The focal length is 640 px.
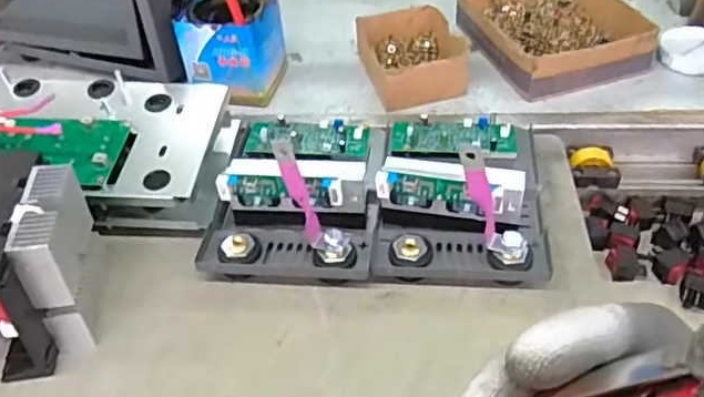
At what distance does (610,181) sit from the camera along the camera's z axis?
2.227 feet

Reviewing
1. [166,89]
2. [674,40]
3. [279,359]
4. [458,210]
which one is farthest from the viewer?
[674,40]

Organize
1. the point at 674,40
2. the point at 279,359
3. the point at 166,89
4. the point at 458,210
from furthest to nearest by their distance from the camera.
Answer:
the point at 674,40 > the point at 166,89 > the point at 458,210 > the point at 279,359

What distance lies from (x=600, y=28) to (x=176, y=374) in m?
0.632

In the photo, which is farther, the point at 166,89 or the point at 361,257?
the point at 166,89

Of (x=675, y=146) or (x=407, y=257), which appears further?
(x=675, y=146)

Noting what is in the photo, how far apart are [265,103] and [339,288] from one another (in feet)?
0.919

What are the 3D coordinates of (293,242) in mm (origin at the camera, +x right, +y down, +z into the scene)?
(-54, 40, 591)

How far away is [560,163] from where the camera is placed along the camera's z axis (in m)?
0.655

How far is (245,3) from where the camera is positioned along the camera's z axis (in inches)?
29.91

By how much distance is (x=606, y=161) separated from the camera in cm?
68.2

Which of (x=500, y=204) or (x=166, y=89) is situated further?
(x=166, y=89)

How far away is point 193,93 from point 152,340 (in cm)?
24.7

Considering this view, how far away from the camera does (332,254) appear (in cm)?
55.3

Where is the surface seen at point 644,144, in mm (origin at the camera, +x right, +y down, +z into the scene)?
(321, -59, 699)

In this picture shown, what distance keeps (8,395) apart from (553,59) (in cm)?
60.5

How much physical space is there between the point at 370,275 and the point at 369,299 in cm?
2.1

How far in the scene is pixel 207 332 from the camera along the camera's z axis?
1.757 ft

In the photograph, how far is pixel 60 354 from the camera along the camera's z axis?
1.704 ft

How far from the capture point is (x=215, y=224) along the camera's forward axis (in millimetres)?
598

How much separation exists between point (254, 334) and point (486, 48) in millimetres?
485

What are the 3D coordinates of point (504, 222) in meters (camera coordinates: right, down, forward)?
(0.132, 0.021, 0.552)

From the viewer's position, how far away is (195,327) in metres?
0.540
